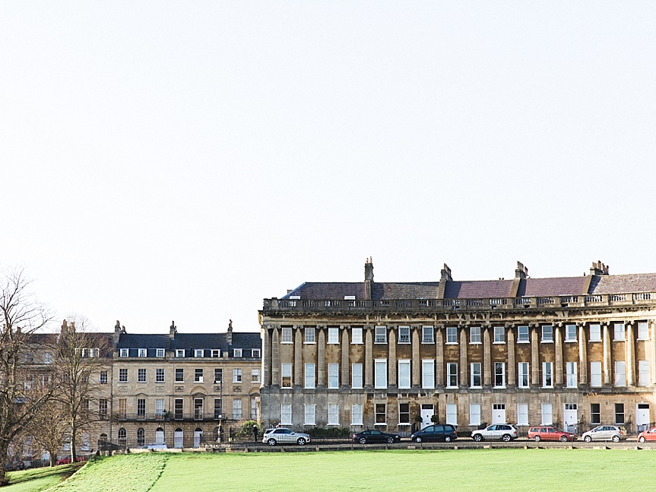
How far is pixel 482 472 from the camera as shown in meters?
44.7

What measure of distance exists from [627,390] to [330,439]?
2273cm

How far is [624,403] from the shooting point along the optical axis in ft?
257

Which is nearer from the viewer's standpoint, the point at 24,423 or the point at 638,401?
the point at 24,423

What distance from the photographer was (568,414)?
80.0m

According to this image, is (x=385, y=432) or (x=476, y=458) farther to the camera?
(x=385, y=432)

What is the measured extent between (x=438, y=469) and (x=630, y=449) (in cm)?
1591

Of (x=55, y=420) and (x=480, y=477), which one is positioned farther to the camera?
(x=55, y=420)

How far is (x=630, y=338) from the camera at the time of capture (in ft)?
258

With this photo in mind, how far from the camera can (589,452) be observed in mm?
55868

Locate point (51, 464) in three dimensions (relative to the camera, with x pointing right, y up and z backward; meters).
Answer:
(-19.74, -15.56, -75.97)

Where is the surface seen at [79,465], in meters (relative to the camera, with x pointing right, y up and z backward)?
(-15.85, -14.01, -67.91)

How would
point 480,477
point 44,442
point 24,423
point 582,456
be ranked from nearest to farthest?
1. point 480,477
2. point 582,456
3. point 24,423
4. point 44,442

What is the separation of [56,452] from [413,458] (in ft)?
110

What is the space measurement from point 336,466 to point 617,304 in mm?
36529

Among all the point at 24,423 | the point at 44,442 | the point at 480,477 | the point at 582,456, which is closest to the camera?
the point at 480,477

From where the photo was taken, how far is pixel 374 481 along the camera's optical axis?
4241 cm

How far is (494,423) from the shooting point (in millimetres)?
79835

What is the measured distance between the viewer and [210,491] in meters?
40.8

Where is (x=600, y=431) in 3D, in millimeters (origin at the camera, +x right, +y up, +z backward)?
(17321, -11804, -67844)

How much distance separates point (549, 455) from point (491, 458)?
331 cm

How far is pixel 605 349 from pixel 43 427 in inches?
1608

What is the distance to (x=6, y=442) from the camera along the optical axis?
61.5 meters
